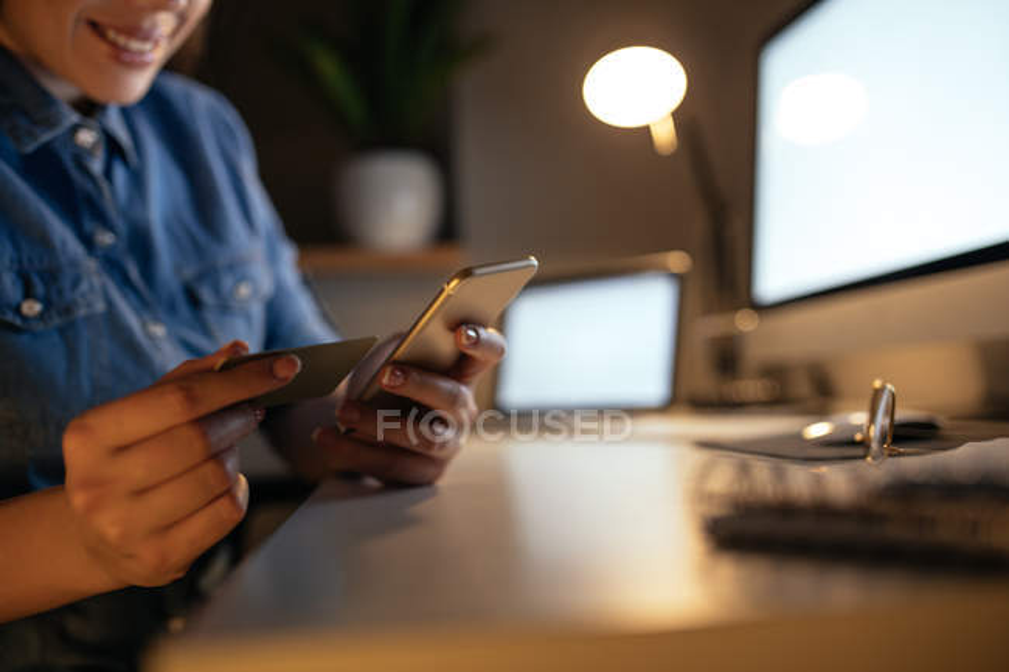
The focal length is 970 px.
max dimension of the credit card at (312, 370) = 84 mm
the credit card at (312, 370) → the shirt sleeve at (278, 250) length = 475 mm
